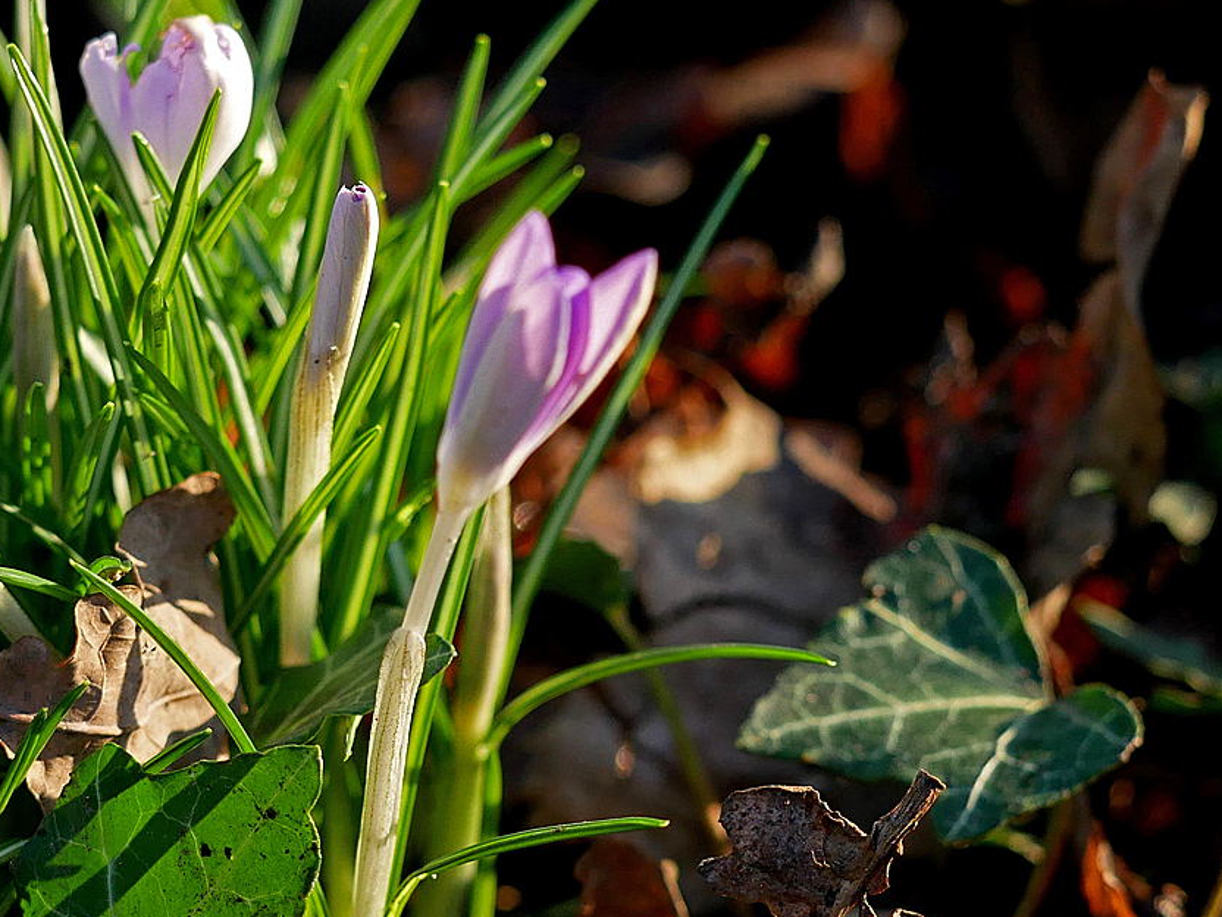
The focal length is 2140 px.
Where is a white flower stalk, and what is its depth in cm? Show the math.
Pixel: (325, 400)
Edges: (287, 662), (357, 185)
Apparent size = sqrt((357 - 287)^2 + (662 - 185)^2) = 482 px
True size ≈ 4.9 cm
Depth = focal length * true size / apparent size = 2140 * 4.9 / 482 = 21.8 cm
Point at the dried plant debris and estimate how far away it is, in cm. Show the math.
Pixel: (122, 647)
Edges: (27, 788), (232, 501)
Apparent size = sqrt((232 - 27)^2 + (788 - 501)^2) = 353 px
True size ≈ 3.9 cm
Depth = focal length * true size / apparent size = 2140 * 3.9 / 353 = 23.6 cm
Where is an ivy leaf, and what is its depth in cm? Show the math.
Pixel: (943, 695)
Edges: (782, 676), (1139, 742)
Apparent size = sqrt((1139 - 782)^2 + (742 - 676)^2) = 363 px
True size ≈ 4.7 cm
Depth = focal length * true size / apparent size = 2140 * 4.7 / 363 = 27.7 cm
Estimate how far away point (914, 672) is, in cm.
27.9
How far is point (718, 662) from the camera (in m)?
0.33
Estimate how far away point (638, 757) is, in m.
0.31
